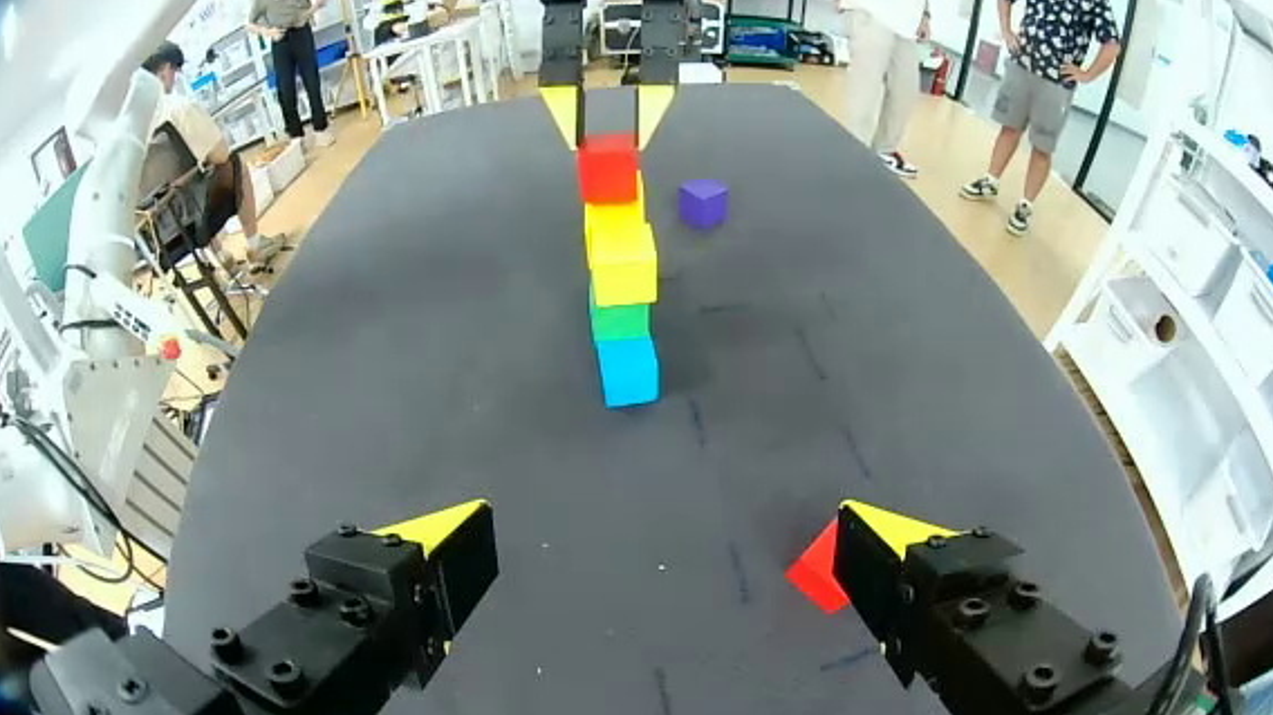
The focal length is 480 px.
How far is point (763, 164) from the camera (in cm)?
47.9
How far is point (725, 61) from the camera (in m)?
3.21
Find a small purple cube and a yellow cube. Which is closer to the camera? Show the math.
Small purple cube: pixel (700, 196), depth ≈ 37.6 cm
Yellow cube: pixel (619, 252), depth ≈ 21.9 cm
Compare the depths: 21.9 < 37.6
Closer: yellow cube
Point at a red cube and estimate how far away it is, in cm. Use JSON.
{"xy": [606, 155], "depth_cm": 22.9}
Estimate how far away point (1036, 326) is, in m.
1.38
